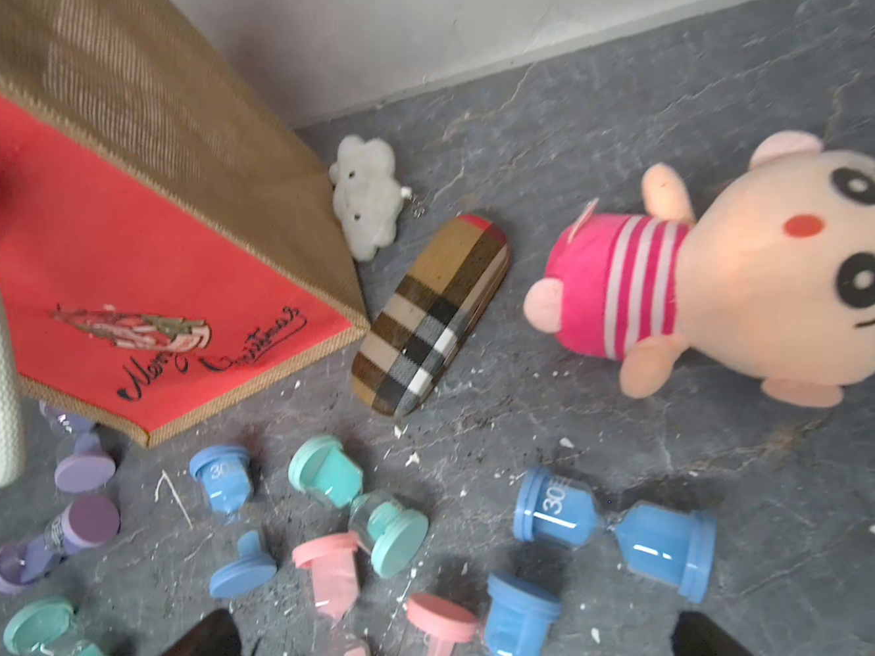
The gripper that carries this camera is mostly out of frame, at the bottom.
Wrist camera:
Q: Tell the distance of the fingers tips to the canvas bag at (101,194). Roughly is fine. Tell me briefly.
A: Distance is 0.26 m.
